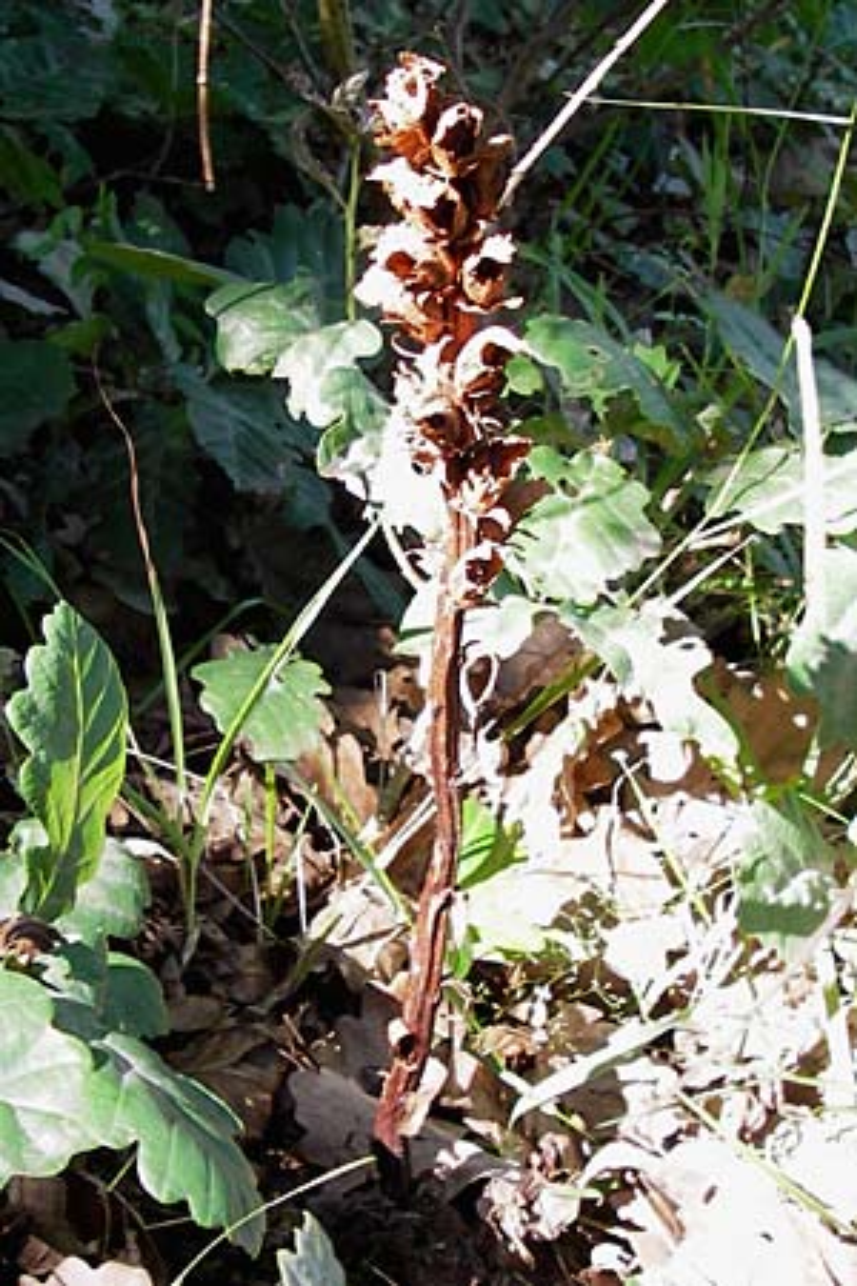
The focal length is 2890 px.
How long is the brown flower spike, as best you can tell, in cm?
22.9
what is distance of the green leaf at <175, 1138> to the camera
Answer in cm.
60.7
